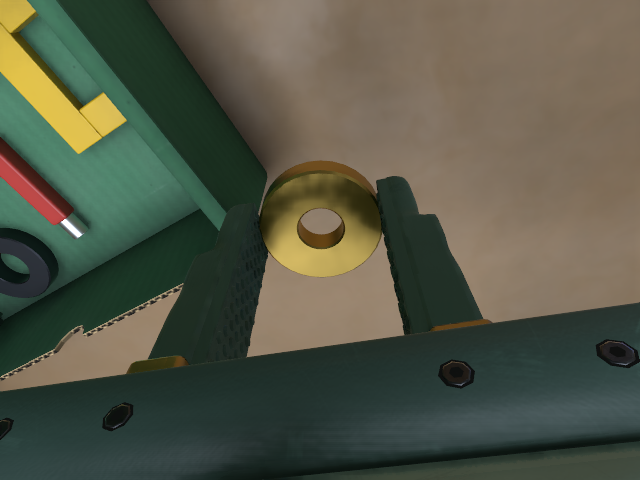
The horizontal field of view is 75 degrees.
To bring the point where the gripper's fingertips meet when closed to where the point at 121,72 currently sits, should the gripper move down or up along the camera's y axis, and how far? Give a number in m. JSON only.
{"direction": "up", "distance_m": 0.054}

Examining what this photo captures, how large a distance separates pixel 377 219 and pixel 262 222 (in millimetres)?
40

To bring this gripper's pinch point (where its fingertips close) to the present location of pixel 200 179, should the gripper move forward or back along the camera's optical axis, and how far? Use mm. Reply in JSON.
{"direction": "forward", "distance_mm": 25}

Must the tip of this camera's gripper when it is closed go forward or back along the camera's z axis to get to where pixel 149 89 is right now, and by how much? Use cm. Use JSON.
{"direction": "forward", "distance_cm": 1.9}

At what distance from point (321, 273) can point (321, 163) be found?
0.042 metres

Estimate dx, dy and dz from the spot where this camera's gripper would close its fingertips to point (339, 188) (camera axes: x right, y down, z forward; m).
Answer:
(0.007, -0.008, -0.013)

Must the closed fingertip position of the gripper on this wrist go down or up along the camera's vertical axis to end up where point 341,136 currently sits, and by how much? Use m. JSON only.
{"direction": "up", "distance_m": 0.052}

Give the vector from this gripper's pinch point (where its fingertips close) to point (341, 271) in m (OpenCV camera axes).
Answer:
(0.008, 0.021, 0.006)

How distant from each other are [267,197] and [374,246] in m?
0.042

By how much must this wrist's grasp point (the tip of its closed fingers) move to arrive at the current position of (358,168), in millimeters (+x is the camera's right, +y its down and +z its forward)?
(24, -35, 107)

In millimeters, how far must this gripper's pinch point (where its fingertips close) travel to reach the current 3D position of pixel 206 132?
86

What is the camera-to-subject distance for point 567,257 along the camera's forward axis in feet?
0.967

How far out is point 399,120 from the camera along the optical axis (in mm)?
244

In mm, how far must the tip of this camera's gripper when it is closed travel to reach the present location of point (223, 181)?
65

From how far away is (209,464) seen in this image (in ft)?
0.177

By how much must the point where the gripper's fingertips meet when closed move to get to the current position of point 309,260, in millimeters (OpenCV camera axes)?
(-4, 17, 3)

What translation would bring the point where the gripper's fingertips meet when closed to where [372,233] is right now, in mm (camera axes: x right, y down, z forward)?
(19, 7, -3)

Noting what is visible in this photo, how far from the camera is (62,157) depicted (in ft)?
0.832

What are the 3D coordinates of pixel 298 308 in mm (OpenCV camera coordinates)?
(-16, 52, 321)

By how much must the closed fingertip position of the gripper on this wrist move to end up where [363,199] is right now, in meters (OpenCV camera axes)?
(0.015, -0.005, -0.011)
